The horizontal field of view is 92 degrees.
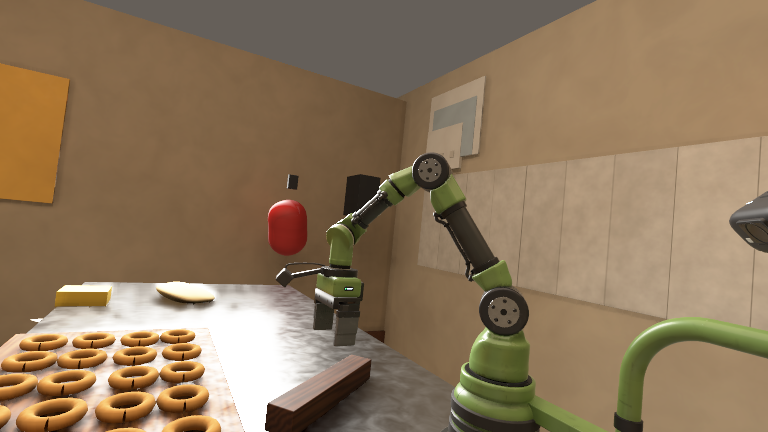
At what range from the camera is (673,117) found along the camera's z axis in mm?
1904

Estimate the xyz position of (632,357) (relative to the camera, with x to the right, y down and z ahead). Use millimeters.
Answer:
(306, 174, 463)

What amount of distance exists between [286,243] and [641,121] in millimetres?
2523

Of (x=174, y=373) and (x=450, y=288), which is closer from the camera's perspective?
(x=174, y=373)

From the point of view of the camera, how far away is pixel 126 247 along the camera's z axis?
2897 mm

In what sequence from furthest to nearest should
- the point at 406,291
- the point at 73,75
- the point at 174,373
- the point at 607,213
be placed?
the point at 406,291 → the point at 73,75 → the point at 607,213 → the point at 174,373

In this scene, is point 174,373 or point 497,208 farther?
point 497,208

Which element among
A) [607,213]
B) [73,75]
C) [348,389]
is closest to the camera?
[348,389]

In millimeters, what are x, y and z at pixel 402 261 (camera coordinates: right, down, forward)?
(192, 472, 3893)

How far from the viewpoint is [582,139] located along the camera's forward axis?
7.602ft

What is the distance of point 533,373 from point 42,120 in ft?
12.339

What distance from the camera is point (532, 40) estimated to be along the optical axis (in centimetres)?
273.8

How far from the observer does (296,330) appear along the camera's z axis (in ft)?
4.429

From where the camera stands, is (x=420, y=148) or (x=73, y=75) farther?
(x=420, y=148)

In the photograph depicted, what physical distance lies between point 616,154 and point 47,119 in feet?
12.241

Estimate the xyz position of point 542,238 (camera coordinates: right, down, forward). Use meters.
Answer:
(1.043, 0.148, 2.473)

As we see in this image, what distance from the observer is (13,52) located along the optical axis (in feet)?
8.411

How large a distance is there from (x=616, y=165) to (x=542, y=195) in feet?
1.610

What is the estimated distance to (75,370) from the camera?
2.423ft

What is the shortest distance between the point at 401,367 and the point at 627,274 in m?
1.552

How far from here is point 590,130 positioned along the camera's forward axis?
89.70 inches

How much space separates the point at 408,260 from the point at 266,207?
1.470 m

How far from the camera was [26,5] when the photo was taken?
2593 millimetres
